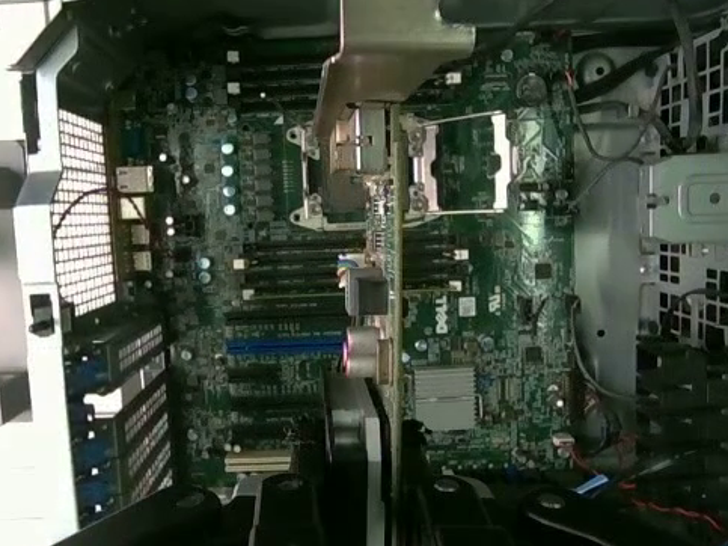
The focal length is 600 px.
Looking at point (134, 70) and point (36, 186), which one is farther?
point (134, 70)

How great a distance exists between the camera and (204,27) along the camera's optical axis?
36.3cm

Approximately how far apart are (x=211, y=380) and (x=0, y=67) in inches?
10.75

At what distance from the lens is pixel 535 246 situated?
420mm

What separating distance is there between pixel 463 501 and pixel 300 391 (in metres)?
0.324

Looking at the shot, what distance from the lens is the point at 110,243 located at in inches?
14.35

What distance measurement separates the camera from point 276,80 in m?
0.396

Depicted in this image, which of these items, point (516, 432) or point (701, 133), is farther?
point (516, 432)

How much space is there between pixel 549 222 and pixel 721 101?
0.396 ft

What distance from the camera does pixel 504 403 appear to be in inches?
16.92

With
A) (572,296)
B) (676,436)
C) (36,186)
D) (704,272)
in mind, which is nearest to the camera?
(36,186)

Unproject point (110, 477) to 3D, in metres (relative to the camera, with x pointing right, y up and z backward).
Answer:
(-0.135, -0.109, -0.308)

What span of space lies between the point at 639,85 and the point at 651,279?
13.8cm

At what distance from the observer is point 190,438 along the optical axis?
0.420m

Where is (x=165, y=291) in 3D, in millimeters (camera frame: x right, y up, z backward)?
(-140, -13, -409)

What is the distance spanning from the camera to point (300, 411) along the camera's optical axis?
0.422 metres

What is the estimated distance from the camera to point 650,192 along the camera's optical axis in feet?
1.114

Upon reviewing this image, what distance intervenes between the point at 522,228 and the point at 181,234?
23.6cm

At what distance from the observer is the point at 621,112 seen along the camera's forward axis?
0.427 metres

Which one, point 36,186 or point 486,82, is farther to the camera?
point 486,82

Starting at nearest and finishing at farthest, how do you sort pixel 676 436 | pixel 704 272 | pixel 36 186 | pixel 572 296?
pixel 36 186 → pixel 676 436 → pixel 704 272 → pixel 572 296

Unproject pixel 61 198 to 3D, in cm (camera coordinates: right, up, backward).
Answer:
(-15.1, 3.7, -28.5)

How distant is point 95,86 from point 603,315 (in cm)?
37.0
